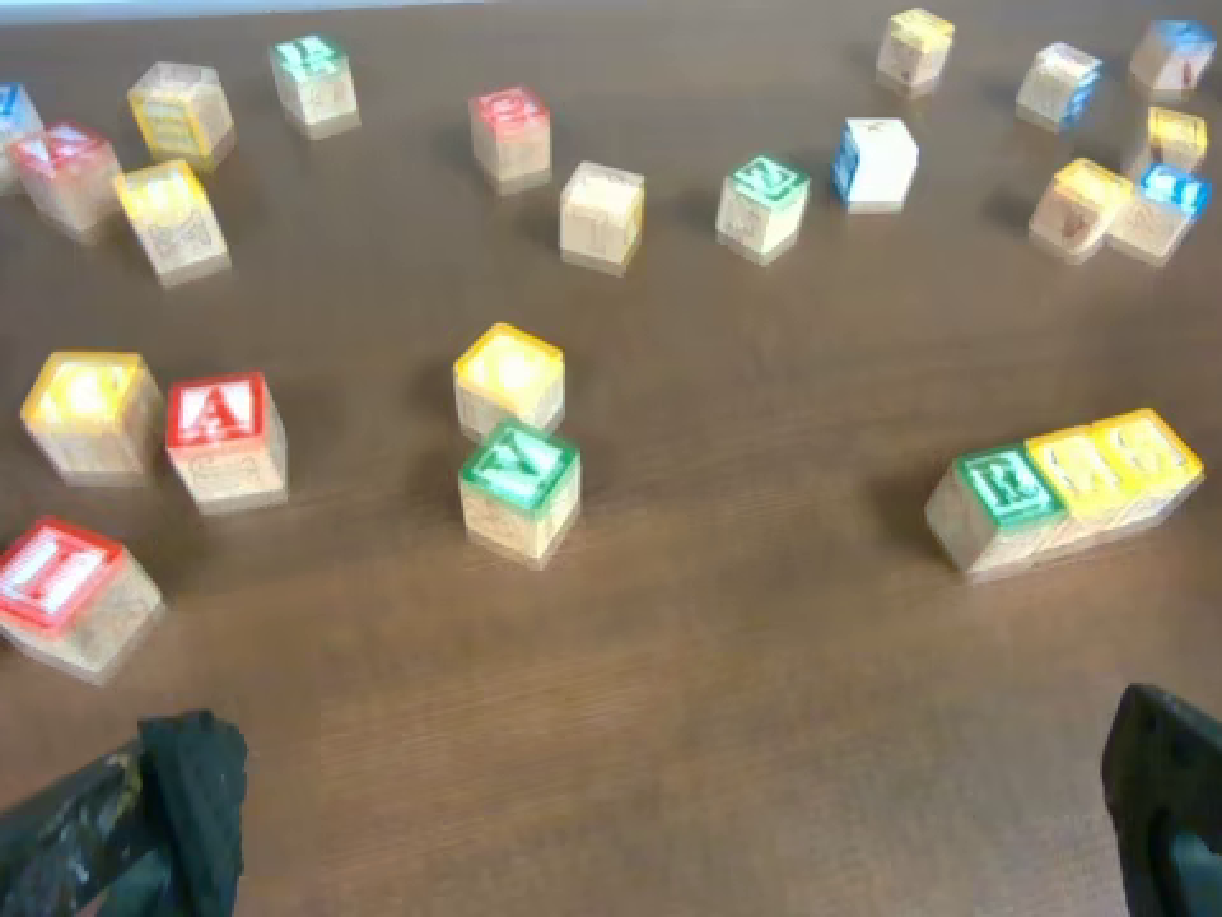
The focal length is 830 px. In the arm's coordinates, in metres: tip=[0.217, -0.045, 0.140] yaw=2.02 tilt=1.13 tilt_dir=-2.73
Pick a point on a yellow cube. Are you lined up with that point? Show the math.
Yellow cube: pixel (1141, 447)
Where the gripper would land if lowered straight down: below the image
Offset right in the image: about 0.193 m
Offset up in the image: about 0.160 m
Image right, in the arm's axes = (cos(yaw), sin(yaw)) = (cos(2.02), sin(2.02)) = (-0.434, 0.901)
Image up, in the arm's axes = (-sin(yaw), cos(yaw)) = (-0.901, -0.434)
Move = offset right * image right + offset up * image up = 0.193 * (-0.434, 0.901) + 0.160 * (-0.901, -0.434) = (-0.228, 0.104) m
New position = tip + move = (0.217, -0.045) + (-0.228, 0.104) = (-0.011, 0.059) m
Length of the move = sqrt((-0.228)^2 + 0.104^2) = 0.251 m
Lined up (within 0.02 m)? 0.251 >= 0.02, so no
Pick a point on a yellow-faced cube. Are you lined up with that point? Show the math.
Yellow-faced cube: pixel (95, 396)
Where the gripper would land if lowered straight down: below the image
Offset right in the image: about -0.175 m
Offset up in the image: about 0.154 m
Image right, in the arm's axes = (cos(yaw), sin(yaw)) = (cos(2.02), sin(2.02)) = (-0.434, 0.901)
Image up, in the arm's axes = (-sin(yaw), cos(yaw)) = (-0.901, -0.434)
Move = offset right * image right + offset up * image up = -0.175 * (-0.434, 0.901) + 0.154 * (-0.901, -0.434) = (-0.063, -0.225) m
New position = tip + move = (0.217, -0.045) + (-0.063, -0.225) = (0.154, -0.270) m
Length of the move = sqrt((-0.063)^2 + (-0.225)^2) = 0.234 m
Lined up (within 0.02 m)? 0.234 >= 0.02, so no
